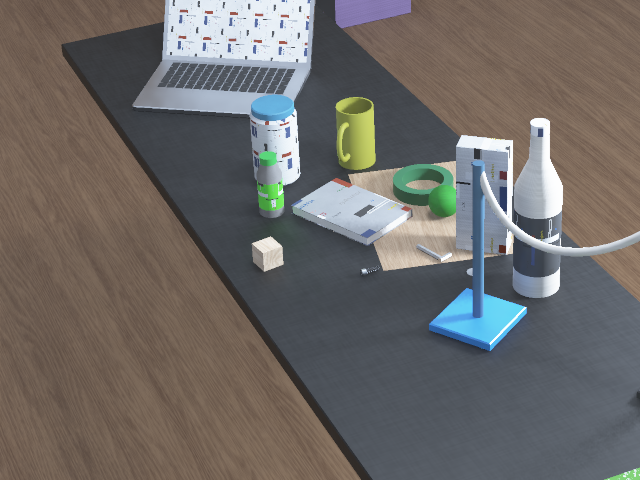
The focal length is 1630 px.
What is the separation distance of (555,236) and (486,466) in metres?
0.459

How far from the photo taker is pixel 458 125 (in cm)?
481.6

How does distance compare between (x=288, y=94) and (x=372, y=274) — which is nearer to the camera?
(x=372, y=274)

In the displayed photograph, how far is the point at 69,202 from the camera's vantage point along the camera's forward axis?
4.546 m

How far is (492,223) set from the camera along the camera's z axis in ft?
8.926

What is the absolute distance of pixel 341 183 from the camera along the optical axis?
2942mm

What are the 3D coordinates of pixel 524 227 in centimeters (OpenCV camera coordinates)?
(32.3, -2.0, 257.3)

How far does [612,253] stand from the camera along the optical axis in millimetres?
4193

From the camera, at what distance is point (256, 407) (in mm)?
3723

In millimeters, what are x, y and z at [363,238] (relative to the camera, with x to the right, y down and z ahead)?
(75, -3, 2792)

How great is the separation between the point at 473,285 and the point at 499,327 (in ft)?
0.254

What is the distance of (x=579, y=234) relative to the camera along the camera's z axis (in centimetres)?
427.8

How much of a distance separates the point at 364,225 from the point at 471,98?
2.212 metres

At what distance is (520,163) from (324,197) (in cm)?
180.0

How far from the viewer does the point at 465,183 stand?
269.6 cm

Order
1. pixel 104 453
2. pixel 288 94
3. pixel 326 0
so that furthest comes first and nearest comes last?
pixel 326 0 > pixel 104 453 > pixel 288 94

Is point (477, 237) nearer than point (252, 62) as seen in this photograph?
Yes

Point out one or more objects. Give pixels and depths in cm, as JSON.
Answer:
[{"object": "jar", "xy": [276, 134], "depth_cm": 291.1}, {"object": "mug", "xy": [355, 133], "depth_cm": 297.5}]
